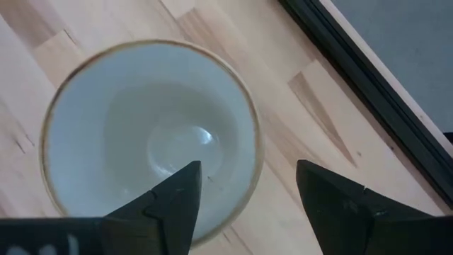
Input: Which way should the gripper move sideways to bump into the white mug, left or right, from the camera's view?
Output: left
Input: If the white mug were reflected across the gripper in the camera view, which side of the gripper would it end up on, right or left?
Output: right
